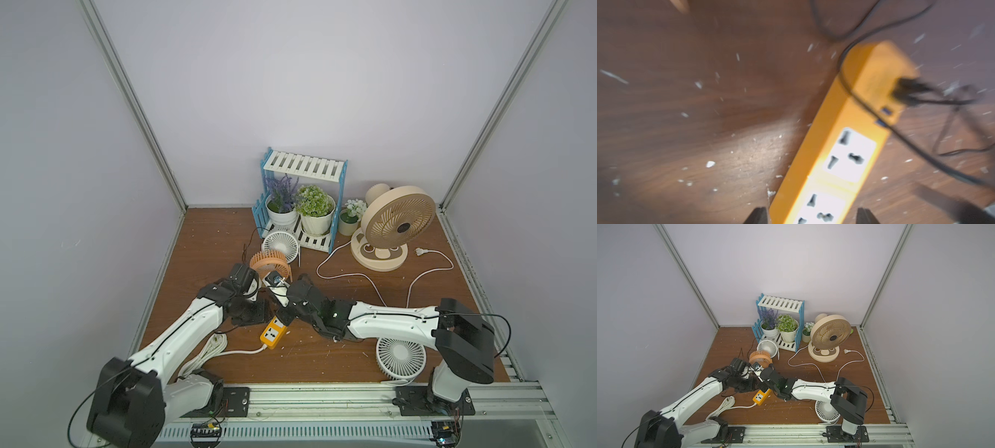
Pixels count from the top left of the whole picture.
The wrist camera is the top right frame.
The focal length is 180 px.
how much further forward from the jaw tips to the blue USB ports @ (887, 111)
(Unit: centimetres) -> Roughly 6.7 centimetres.
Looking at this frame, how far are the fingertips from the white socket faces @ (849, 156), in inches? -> Roughly 2.4 inches.
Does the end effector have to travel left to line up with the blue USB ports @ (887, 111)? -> no
